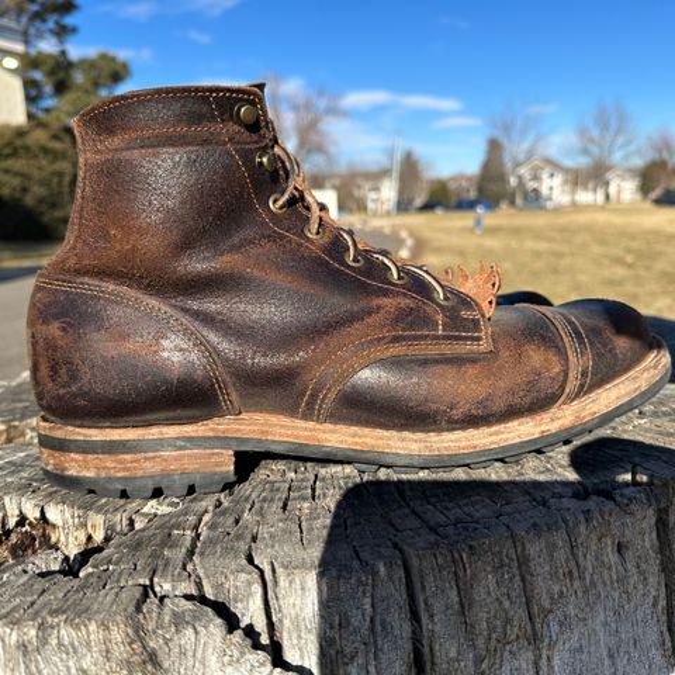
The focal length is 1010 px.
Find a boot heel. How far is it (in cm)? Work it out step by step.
Pixel: (134, 460)
Endpoints: (40, 453), (234, 470)
Apparent span = sqrt((234 - 40)^2 + (470 - 453)^2) = 195 px
True span: about 9.0 cm
Distance from the camera = focal length * true span / apparent span = 1010 * 9.0 / 195 = 46.6 cm
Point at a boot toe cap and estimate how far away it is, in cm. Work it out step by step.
Pixel: (605, 339)
Endpoints: (580, 300), (627, 371)
Apparent span = sqrt((627 - 580)^2 + (371 - 300)^2) = 85 px
True span: about 4.4 cm
Distance from the camera = focal length * true span / apparent span = 1010 * 4.4 / 85 = 52.3 cm
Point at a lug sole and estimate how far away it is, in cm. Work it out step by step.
Pixel: (319, 440)
Endpoints: (44, 463), (668, 378)
Apparent span = sqrt((668 - 44)^2 + (463 - 378)^2) = 630 px
True span: about 29.5 cm
Distance from the camera = focal length * true span / apparent span = 1010 * 29.5 / 630 = 47.3 cm
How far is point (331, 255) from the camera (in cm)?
47.8
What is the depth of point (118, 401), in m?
0.47
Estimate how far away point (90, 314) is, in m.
0.47
